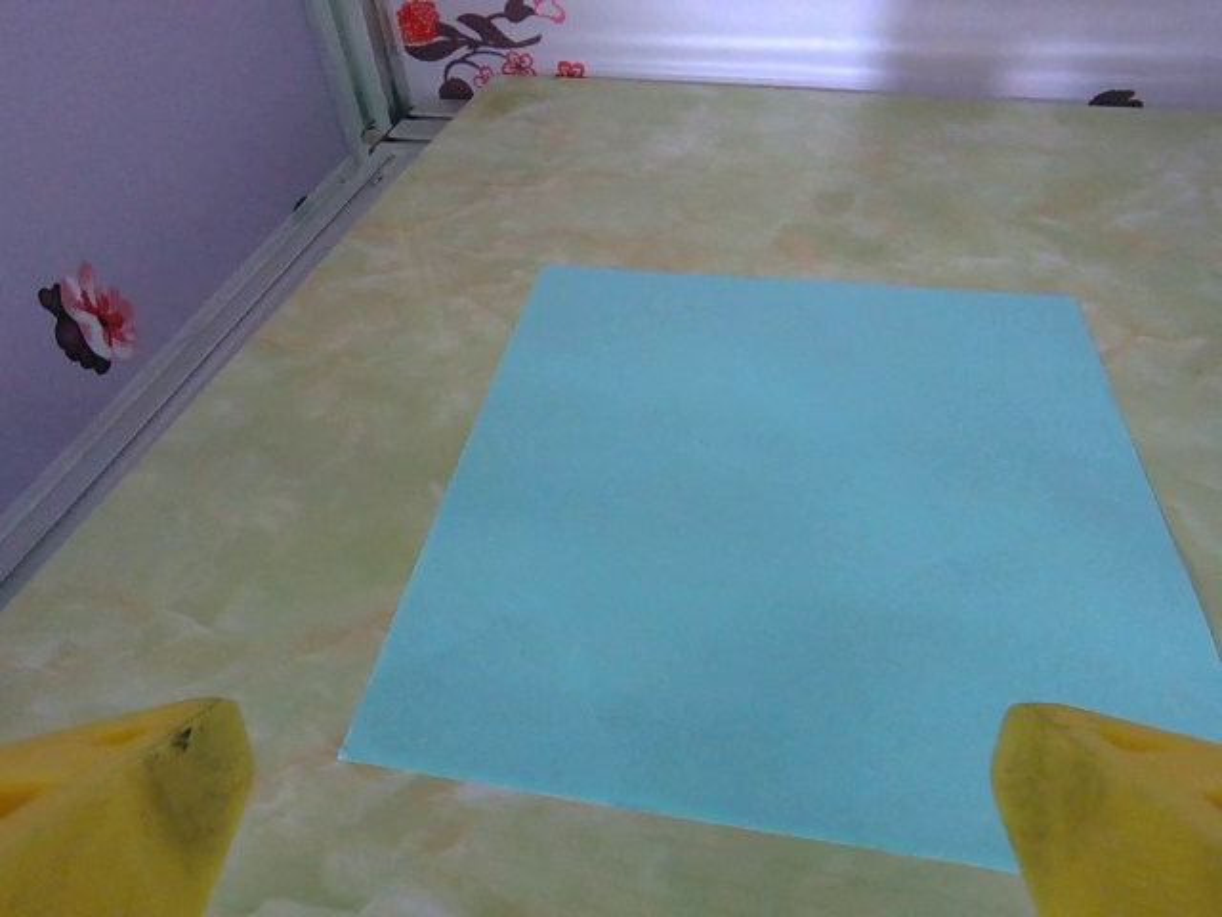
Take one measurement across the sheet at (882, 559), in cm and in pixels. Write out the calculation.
Physical size ≈ 19.9 cm
Endpoints: (449, 487), (1203, 613)
Size in pixels = sqrt((1203 - 449)^2 + (613 - 487)^2) = 764 px
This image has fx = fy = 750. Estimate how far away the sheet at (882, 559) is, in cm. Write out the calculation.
Depth = focal length * physical size / size in pixels = 750 * 19.9 / 764 = 19.5 cm
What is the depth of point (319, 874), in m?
0.15
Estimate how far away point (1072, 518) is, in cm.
20.3
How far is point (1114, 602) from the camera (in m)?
0.18
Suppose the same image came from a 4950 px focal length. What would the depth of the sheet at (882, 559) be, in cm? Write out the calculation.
Depth = focal length * physical size / size in pixels = 4950 * 19.9 / 764 = 128.9 cm
